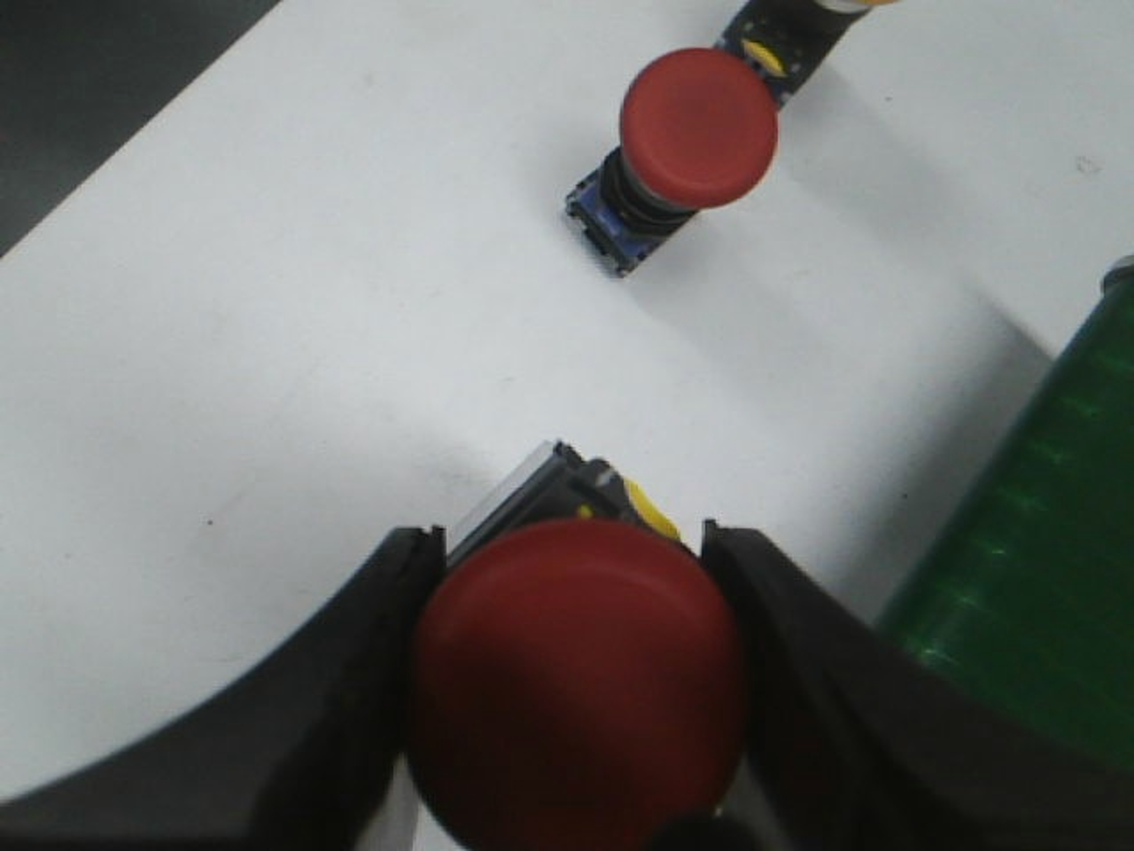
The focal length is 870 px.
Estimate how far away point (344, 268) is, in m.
0.260
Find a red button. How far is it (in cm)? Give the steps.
Position in the image: (576, 685)
Edge pixels: (413, 684), (743, 684)
Size in pixels = 743 - 413 = 330 px
True size ≈ 3.7 cm
Depth = focal length * true size / size in pixels = 870 * 3.7 / 330 = 9.8 cm
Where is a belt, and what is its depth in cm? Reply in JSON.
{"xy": [1046, 532], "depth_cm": 21.1}
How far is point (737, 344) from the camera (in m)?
0.279
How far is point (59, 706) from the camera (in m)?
0.232
